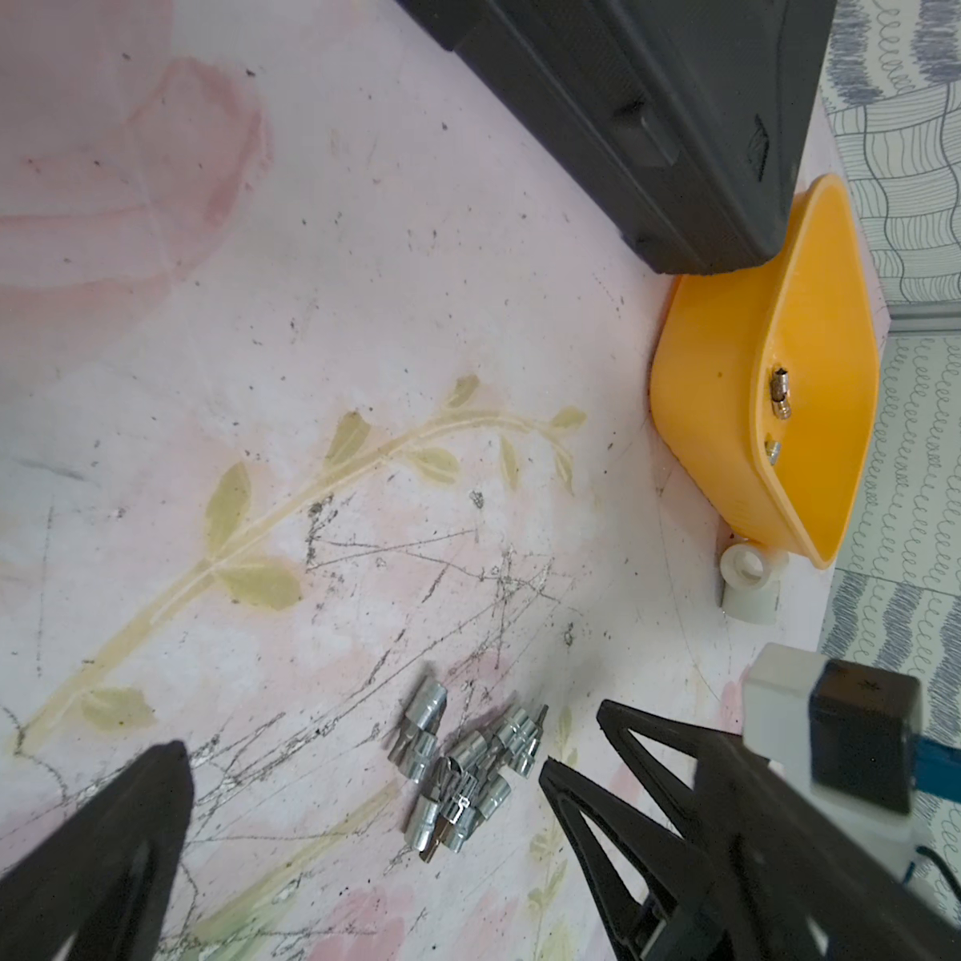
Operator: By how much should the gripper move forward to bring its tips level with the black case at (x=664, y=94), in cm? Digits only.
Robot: 15.4
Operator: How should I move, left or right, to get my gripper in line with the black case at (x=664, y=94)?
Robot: right
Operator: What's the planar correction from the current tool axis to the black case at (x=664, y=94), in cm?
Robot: right by 7.5 and up by 11.1
